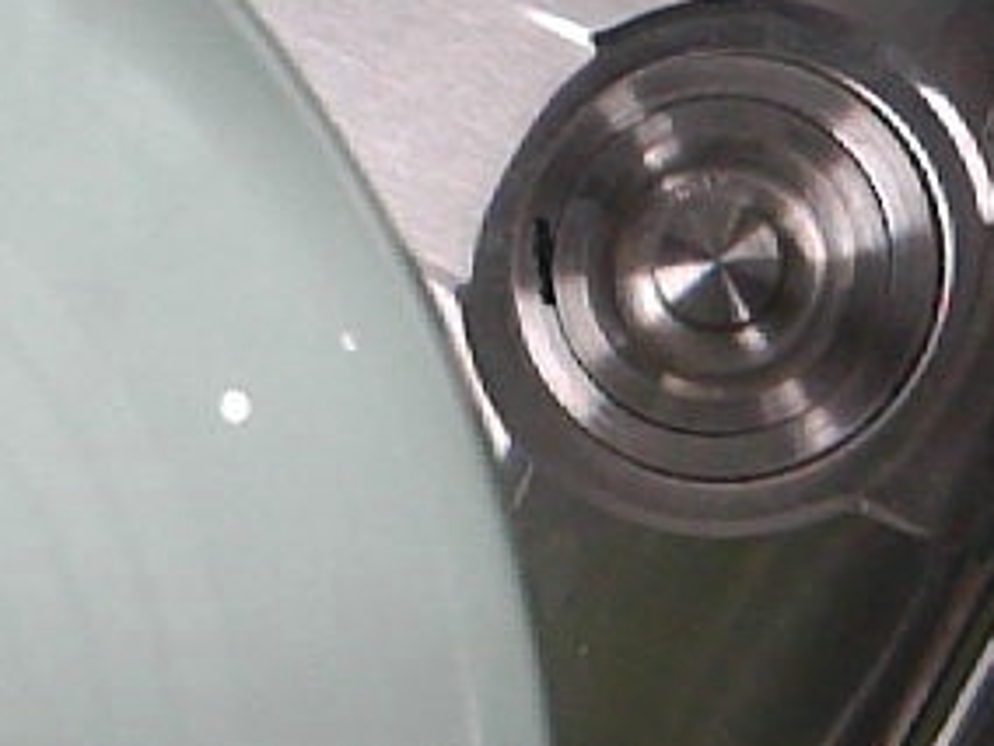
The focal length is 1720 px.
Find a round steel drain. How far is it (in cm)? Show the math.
Pixel: (712, 288)
Edge pixels: (590, 492), (849, 31)
Apparent size = sqrt((849 - 590)^2 + (492 - 31)^2) = 529 px
Real size: about 12.9 cm
Depth = focal length * real size / apparent size = 1720 * 12.9 / 529 = 41.9 cm
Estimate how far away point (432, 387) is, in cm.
13.3
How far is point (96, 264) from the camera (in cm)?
15.4
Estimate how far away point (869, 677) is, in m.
0.400
